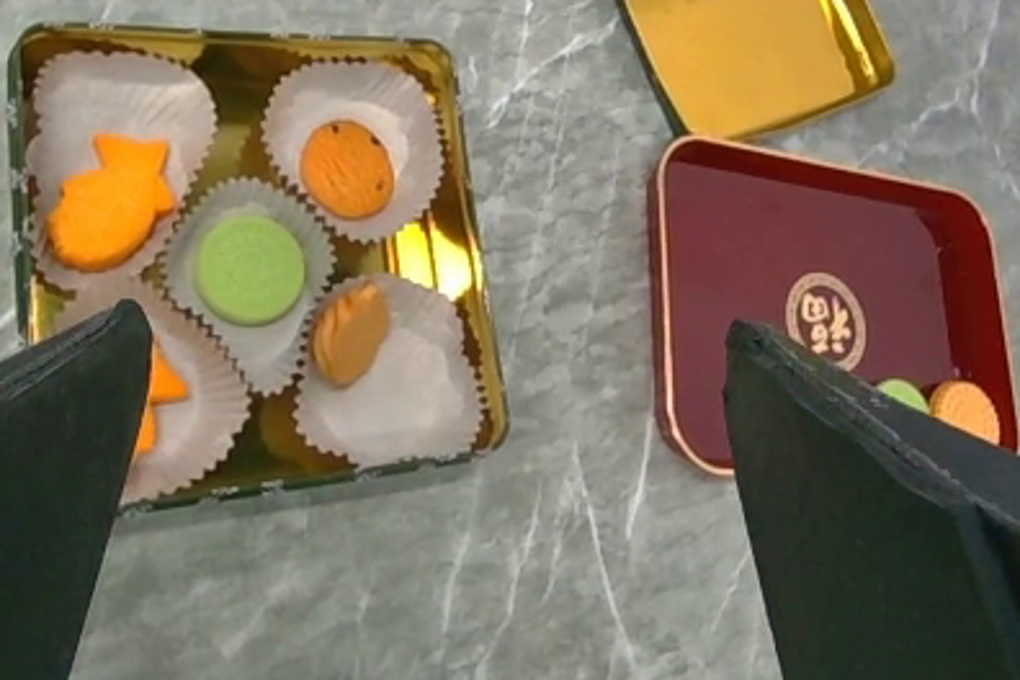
The orange swirl cookie seen at (349,171) is roughly 4.4 cm across.
Checking the red tray seen at (874,269) against the orange swirl cookie seen at (349,171), the farther from the camera turns out to be the red tray.
As the crow flies, the orange swirl cookie seen at (349,171) to the red tray seen at (874,269) is 31.3 cm.
